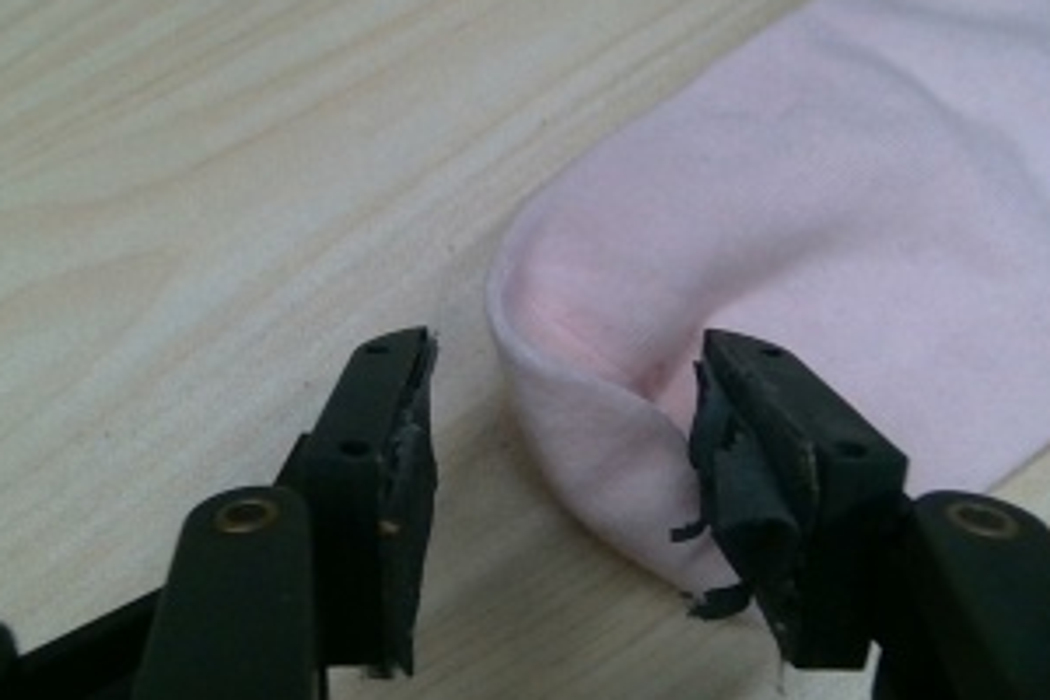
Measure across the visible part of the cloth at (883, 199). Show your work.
Actual size ≈ 8.3 cm
Edge pixels: (770, 28), (1044, 443)
Apparent size = √((1044 - 770)² + (443 - 28)²) = 497 px
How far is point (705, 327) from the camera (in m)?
0.10
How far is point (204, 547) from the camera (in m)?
0.07
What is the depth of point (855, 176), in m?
0.10
